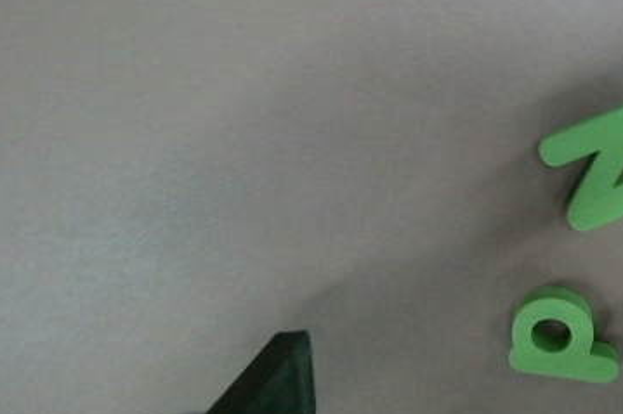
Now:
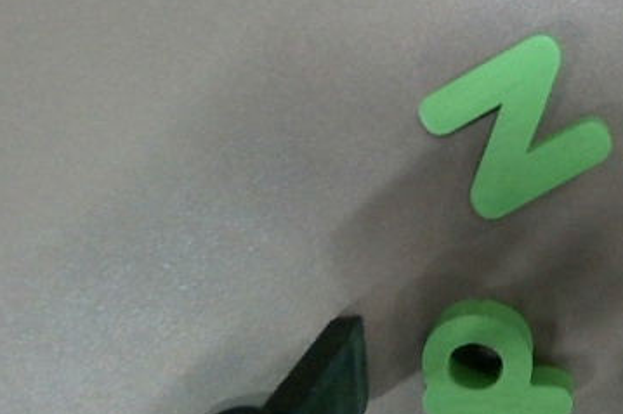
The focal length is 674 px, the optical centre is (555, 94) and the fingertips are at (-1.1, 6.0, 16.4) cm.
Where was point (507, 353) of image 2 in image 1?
[576, 329]
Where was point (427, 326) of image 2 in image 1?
[518, 301]
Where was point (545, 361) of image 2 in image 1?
[600, 337]
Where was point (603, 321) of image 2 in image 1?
out of view
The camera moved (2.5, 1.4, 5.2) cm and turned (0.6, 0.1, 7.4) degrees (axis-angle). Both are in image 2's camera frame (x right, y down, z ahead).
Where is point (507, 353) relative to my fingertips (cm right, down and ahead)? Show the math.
Same point in image 1: (576, 329)
Lens distortion: small
Without the rotation = (576, 329) rotated by (-0.6, -0.1, -7.4) degrees = (606, 332)
Shift in x = 606 − 507 = 99 px
Pixels from centre = 606 − 555 = 51 px
Depth = (focal length × move right − pixels from centre × move ahead) / shift = (674 × 2.5 − 51 × 5.2) / 99 = (1685 − 265.2) / 99 = 1419.8 / 99 = 14.3 cm
Right of the camera = (x − centre x) × depth / focal length = (507 − 555) × 14.3 / 674 = -1.0 cm
Down from the camera = (y − centre y) × depth / focal length = (353 − 94) × 14.3 / 674 = 5.5 cm
From the fingertips = (right, down, depth) − fingertips = (-1.0, 5.5, 14.3) − (-1.1, 6.0, 16.4) = (0.1, -0.5, -2.1) cm
Between the fingers? yes
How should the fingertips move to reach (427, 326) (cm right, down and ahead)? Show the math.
Same point in image 1: (518, 301)
Lens distortion: small
Without the rotation = (518, 301) rotated by (-0.6, -0.1, -7.4) degrees = (544, 312)
Shift in x = 544 − 427 = 117 px
Pixels from centre = 544 − 555 = -11 px
Depth = (focal length × move right − pixels from centre × move ahead) / shift = (674 × 2.5 − (-11) × 5.2) / 117 = (1685 − (-57.2)) / 117 = 1742.2 / 117 = 14.9 cm
Right of the camera = (x − centre x) × depth / focal length = (427 − 555) × 14.9 / 674 = -2.8 cm
Down from the camera = (y − centre y) × depth / focal length = (326 − 94) × 14.9 / 674 = 5.1 cm
From the fingertips = (right, down, depth) − fingertips = (-2.8, 5.1, 14.9) − (-1.1, 6.0, 16.4) = (-1.7, -0.9, -1.5) cm
Between the fingers? yes
